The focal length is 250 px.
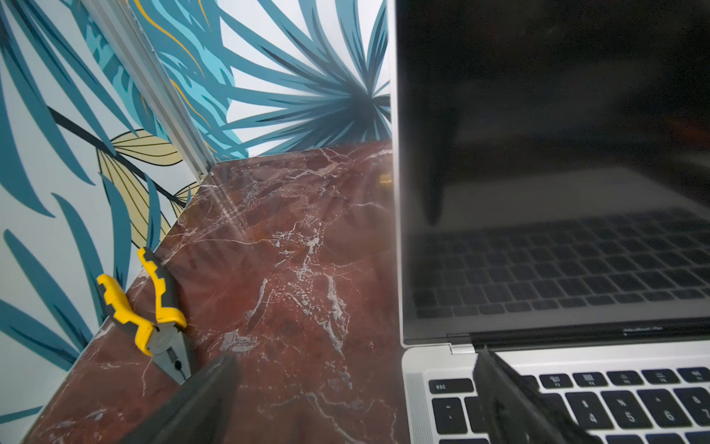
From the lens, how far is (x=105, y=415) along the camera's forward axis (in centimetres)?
18.0

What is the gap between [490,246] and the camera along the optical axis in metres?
0.113

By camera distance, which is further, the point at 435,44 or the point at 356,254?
the point at 356,254

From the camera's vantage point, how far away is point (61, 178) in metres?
0.265

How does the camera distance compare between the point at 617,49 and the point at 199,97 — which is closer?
the point at 617,49

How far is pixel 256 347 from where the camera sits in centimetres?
19.9

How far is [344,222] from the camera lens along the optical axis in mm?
284

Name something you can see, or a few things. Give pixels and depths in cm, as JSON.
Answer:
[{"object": "laptop", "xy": [575, 365], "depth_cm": 15.4}]

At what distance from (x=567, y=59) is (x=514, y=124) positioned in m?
0.019

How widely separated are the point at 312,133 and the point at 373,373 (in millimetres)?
366

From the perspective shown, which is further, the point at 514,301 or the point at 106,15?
the point at 106,15

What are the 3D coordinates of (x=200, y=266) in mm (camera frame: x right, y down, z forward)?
(-167, 47, 268)

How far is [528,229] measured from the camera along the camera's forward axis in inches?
4.20

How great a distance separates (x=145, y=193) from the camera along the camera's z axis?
36.4cm

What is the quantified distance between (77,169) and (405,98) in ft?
1.275

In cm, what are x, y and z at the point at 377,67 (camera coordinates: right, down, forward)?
(3.3, -21.0, 36.5)

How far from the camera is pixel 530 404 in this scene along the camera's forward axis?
69mm
